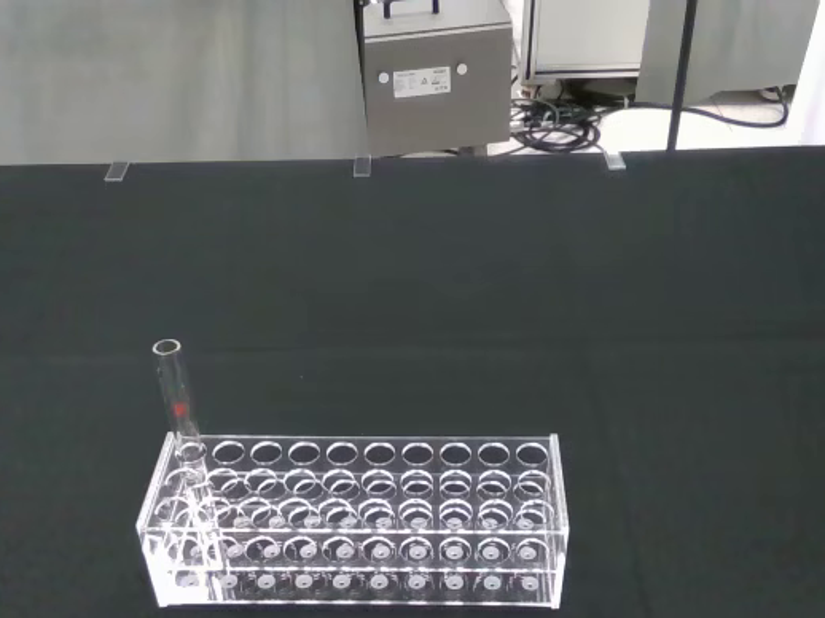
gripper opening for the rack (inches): 4.6
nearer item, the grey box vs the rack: rack
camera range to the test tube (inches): 23.3
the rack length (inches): 10.0
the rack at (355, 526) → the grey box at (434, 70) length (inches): 69.5
